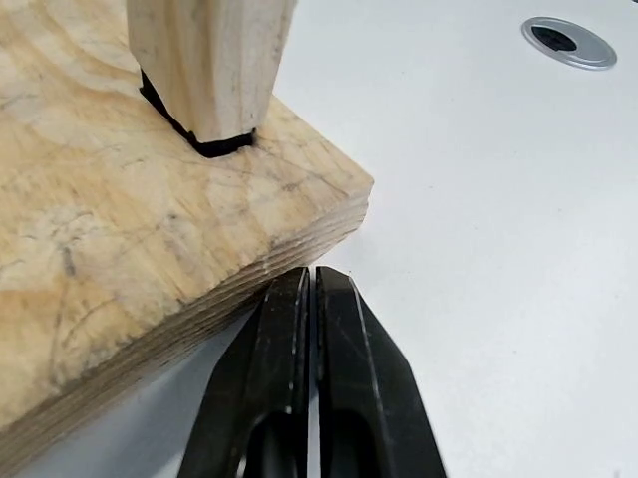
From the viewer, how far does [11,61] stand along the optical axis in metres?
0.100

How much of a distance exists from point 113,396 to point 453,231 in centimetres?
11.2

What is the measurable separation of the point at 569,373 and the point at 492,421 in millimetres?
30

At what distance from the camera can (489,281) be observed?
0.101m

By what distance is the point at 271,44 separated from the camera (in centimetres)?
6.6

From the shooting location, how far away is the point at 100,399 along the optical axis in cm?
6.8

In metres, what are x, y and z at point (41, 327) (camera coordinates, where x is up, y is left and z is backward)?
(-0.014, 0.054, -0.060)

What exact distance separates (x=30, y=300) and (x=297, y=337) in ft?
0.182

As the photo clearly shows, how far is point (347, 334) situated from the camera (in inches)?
2.54

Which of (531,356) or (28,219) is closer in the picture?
(28,219)

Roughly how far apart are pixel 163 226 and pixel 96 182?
0.074ft

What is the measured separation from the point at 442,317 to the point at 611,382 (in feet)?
0.170

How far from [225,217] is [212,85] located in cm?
3.0

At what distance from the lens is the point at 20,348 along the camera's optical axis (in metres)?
0.058

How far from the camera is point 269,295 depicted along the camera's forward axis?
0.077 metres

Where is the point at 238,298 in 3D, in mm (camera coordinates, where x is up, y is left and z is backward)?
(-10, 20, -78)

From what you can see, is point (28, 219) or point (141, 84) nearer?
point (28, 219)

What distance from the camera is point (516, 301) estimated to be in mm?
99

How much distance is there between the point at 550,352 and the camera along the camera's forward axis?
0.092 meters

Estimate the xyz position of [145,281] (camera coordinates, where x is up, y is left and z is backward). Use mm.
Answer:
(-5, 37, -66)
